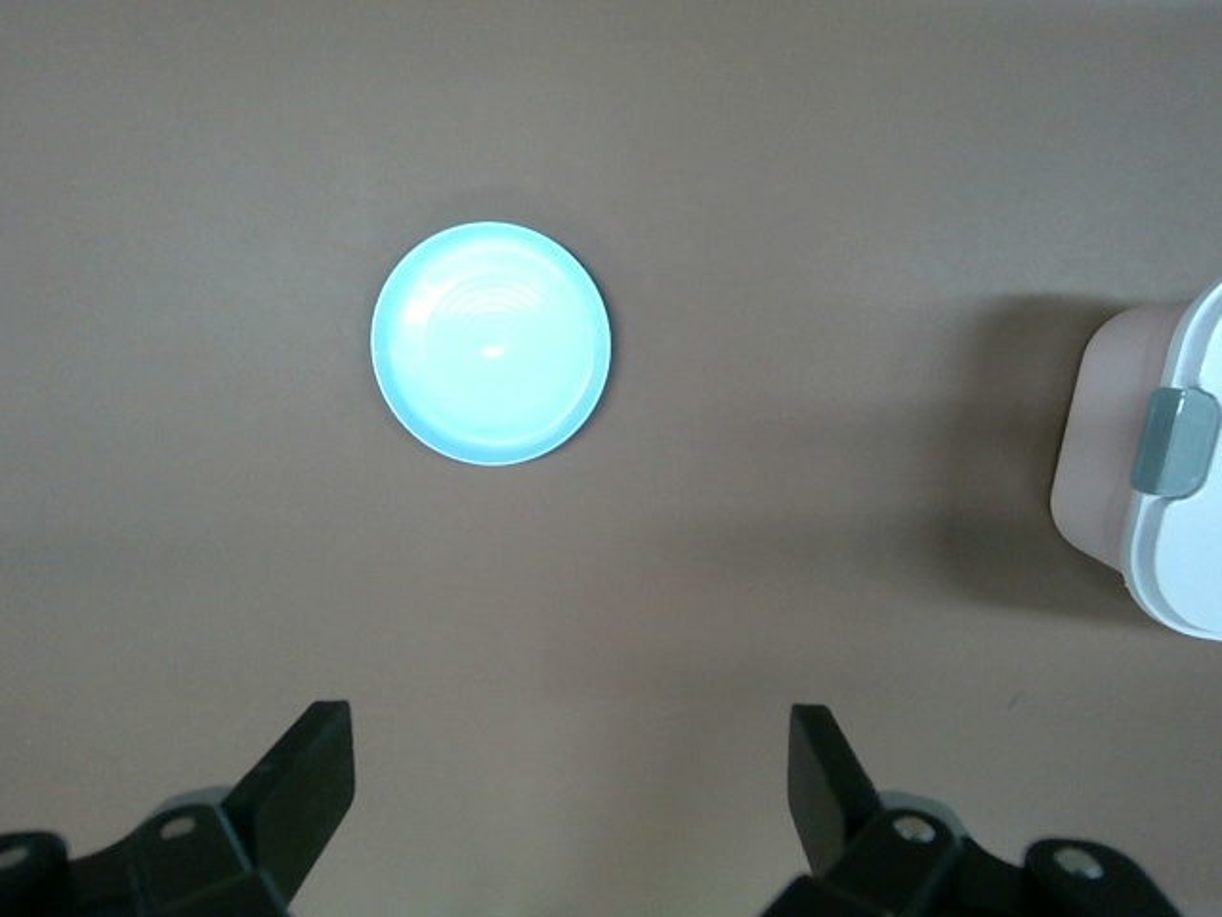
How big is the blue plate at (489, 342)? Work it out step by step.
True size ≈ 18.4 cm
Edges: (404, 257), (576, 429)
Size in the image = sqrt((576 - 404)^2 + (429 - 257)^2) = 243 px
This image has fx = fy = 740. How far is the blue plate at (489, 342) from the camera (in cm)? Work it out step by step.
Distance = focal length * true size / size in the image = 740 * 18.4 / 243 = 56.0 cm
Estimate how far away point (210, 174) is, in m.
0.568
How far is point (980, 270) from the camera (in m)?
0.574
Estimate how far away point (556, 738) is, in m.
0.640
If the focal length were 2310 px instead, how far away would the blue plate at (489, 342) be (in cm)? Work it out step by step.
Distance = focal length * true size / size in the image = 2310 * 18.4 / 243 = 174.9 cm
